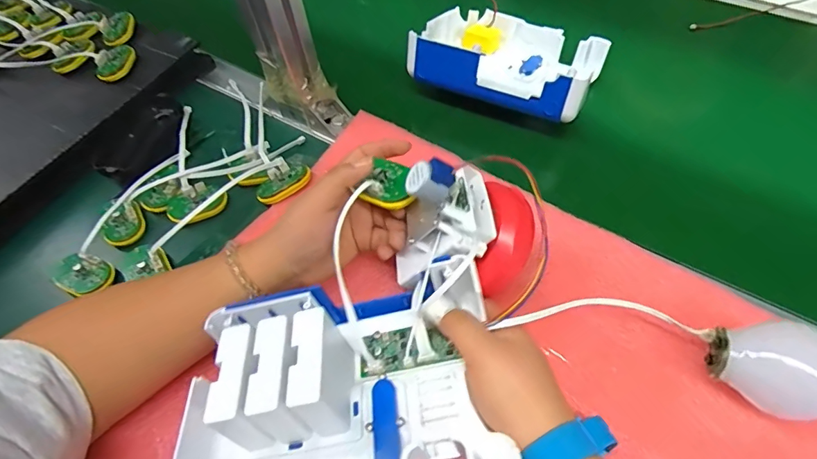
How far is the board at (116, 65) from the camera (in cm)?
52.9
